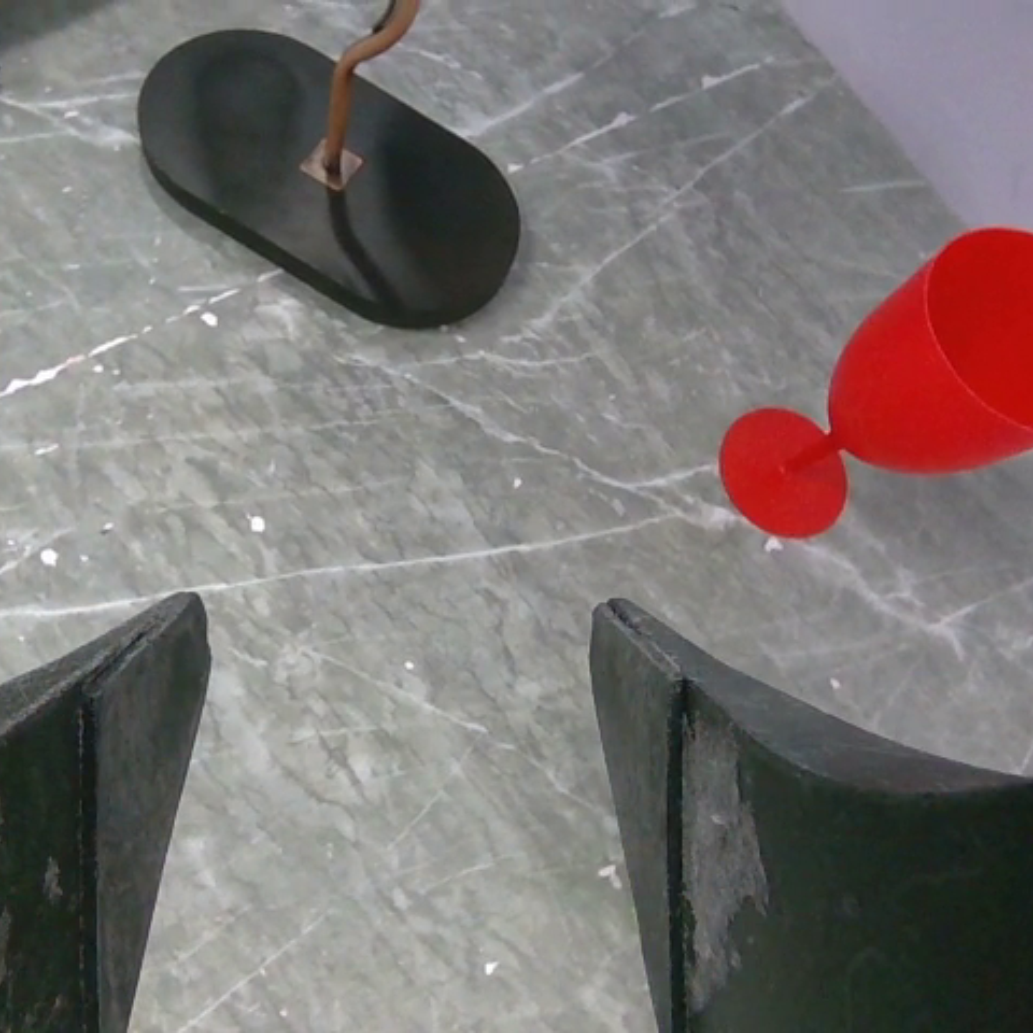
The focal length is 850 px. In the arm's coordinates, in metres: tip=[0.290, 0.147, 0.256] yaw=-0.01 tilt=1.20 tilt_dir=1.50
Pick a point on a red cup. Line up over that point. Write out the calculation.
Red cup: at (1025, 381)
Spot straight below the gripper: (337, 715)
Error right in the picture ≈ 0.265 m
Error up in the picture ≈ 0.127 m
Picture right, in the arm's axes = (cos(yaw), sin(yaw)) = (cos(-0.01), sin(-0.01)) = (1.000, -0.010)
Picture up, in the arm's axes = (-sin(yaw), cos(yaw)) = (0.010, 1.000)
Move = error right × picture right + error up × picture up = 0.265 × (1.000, -0.010) + 0.127 × (0.010, 1.000) = (0.266, 0.124) m
Goal = tip + move = (0.290, 0.147) + (0.266, 0.124) = (0.556, 0.271) m
Distance to move = √(0.266² + 0.124²) = 0.293 m
Lined up already (within 0.02 m)? 0.293 ≥ 0.02, so no
